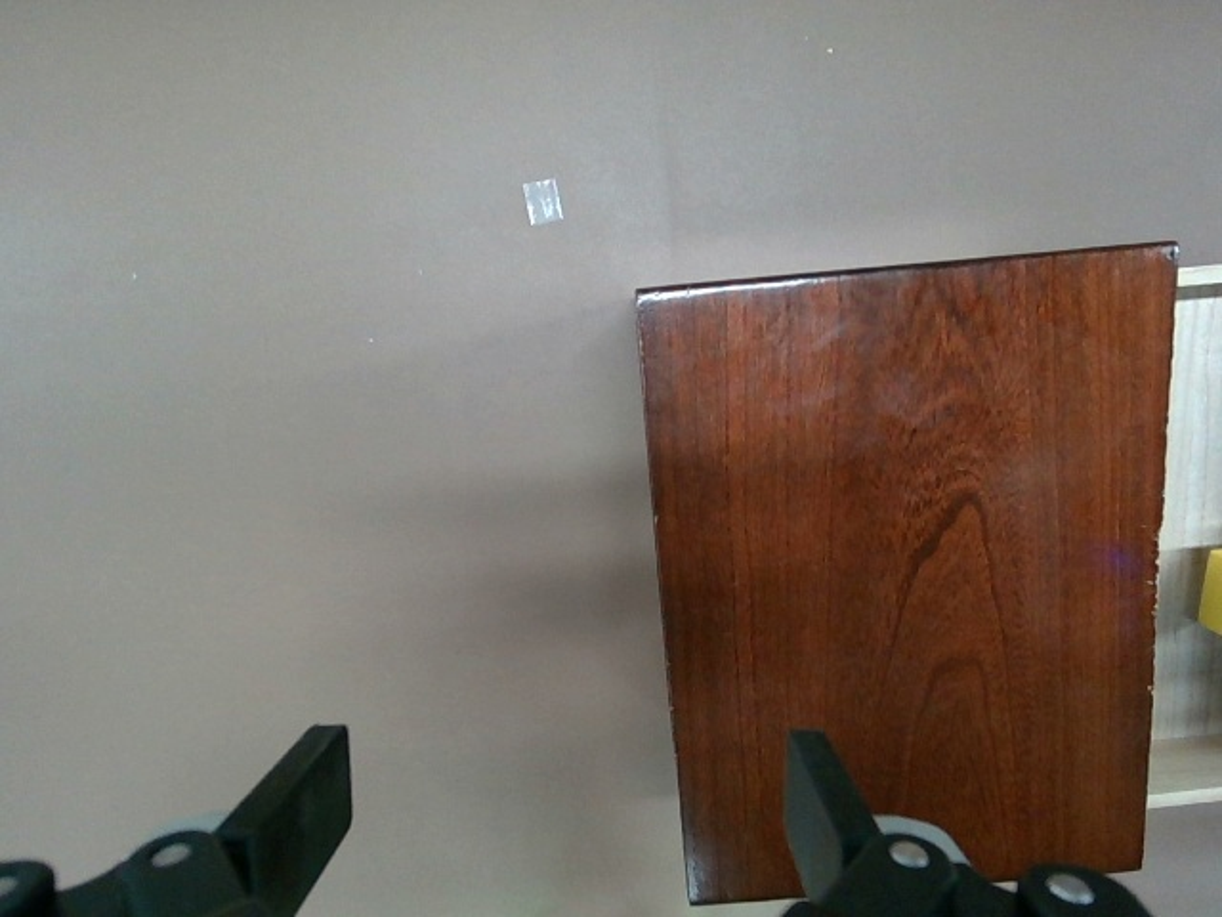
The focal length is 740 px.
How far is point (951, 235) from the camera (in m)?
0.544
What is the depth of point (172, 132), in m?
0.533
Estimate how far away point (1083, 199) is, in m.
0.539
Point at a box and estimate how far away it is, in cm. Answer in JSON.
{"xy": [907, 574], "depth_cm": 37.6}
